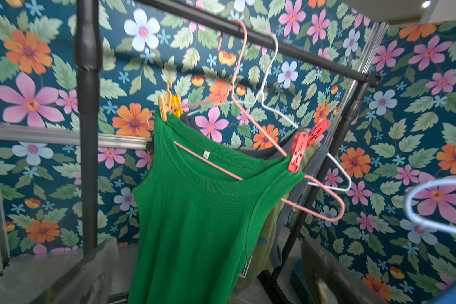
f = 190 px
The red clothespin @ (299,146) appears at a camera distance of 26.8cm.
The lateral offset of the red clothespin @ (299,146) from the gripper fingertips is 12.3cm to the right.
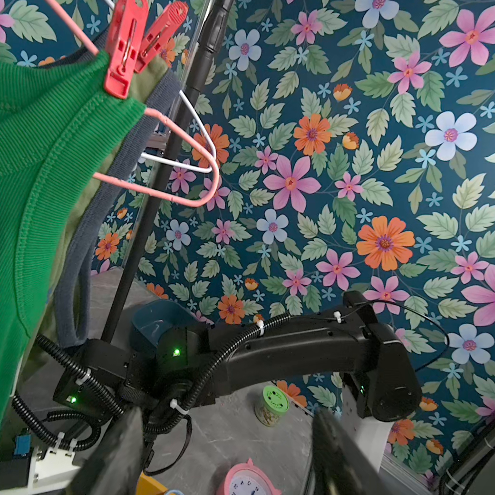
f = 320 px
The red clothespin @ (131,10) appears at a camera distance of 17.7cm.
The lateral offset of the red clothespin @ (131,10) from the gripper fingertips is 5.6cm to the left.
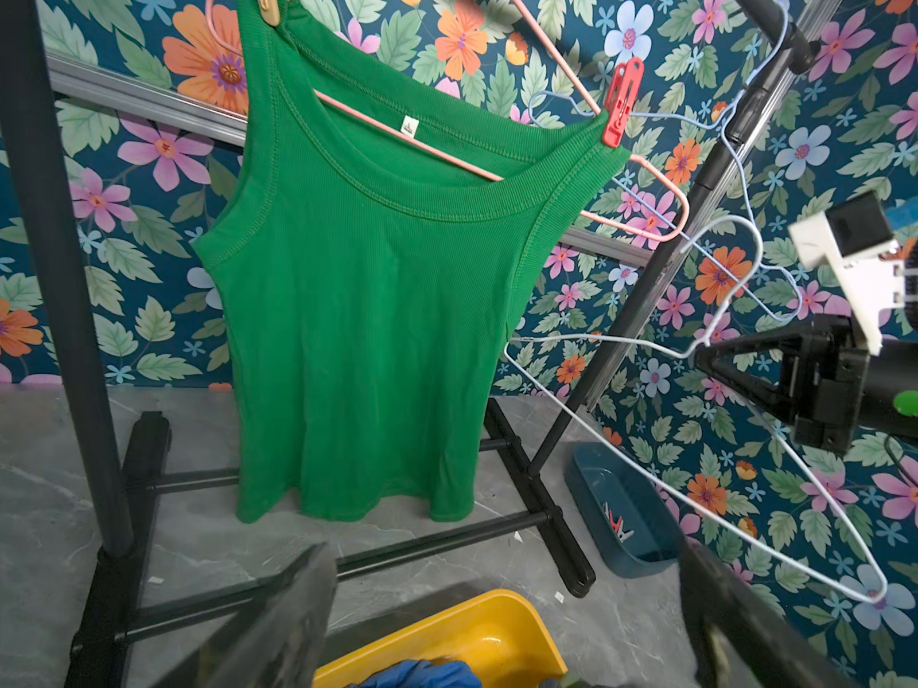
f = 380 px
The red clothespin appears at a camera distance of 30.1cm.
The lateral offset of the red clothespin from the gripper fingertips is 9.2cm to the right.
